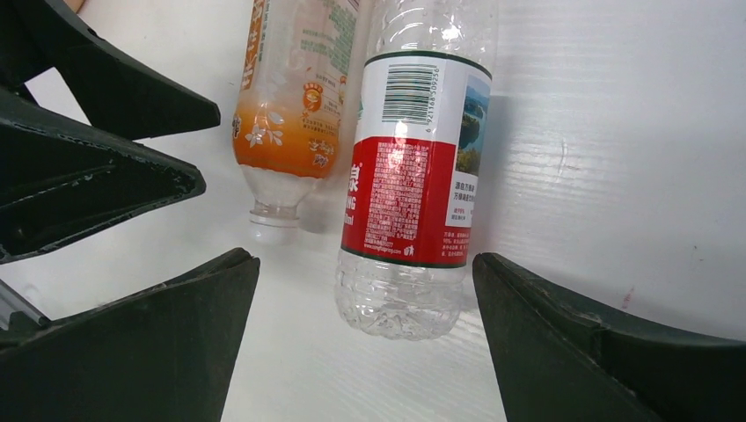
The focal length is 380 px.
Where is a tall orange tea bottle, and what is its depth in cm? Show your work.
Position in the image: (302, 31)
Edges: (236, 110), (339, 125)
Size in pixels = √((339 - 236)² + (125 - 110)²) = 104 px
Actual size ≈ 5.8 cm
Depth = focal length · actual size / size in pixels = 380 · 5.8 / 104 = 21.2 cm
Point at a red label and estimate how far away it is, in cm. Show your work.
Position in the image: (397, 232)
Edges: (403, 263), (417, 140)
Size in pixels = √((417 - 403)² + (263 - 140)²) = 124 px
Actual size ≈ 5.3 cm
Depth = focal length · actual size / size in pixels = 380 · 5.3 / 124 = 16.2 cm
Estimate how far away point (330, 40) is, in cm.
21.1
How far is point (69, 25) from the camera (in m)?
0.205
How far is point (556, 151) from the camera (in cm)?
18.7
